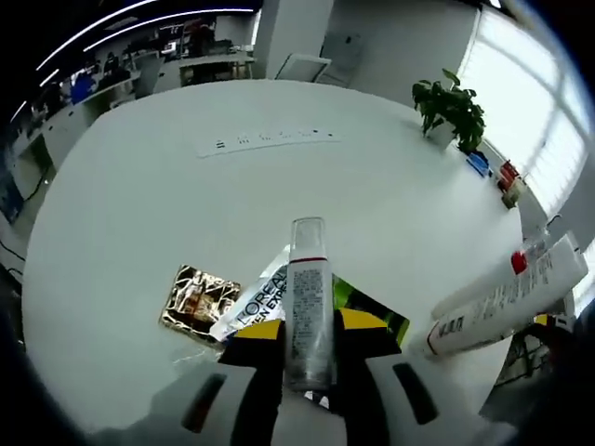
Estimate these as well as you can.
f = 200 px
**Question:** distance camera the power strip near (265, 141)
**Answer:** 32.7 centimeters

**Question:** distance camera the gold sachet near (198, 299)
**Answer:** 14.8 centimeters

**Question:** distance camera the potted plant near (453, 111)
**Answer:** 47.0 centimeters

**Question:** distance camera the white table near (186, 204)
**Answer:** 21.0 centimeters

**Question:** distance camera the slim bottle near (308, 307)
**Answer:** 9.8 centimeters

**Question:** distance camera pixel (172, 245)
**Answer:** 17.5 centimeters

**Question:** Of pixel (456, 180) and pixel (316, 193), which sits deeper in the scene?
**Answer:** Pixel (456, 180)

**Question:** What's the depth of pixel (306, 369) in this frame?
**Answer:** 7.7 centimeters

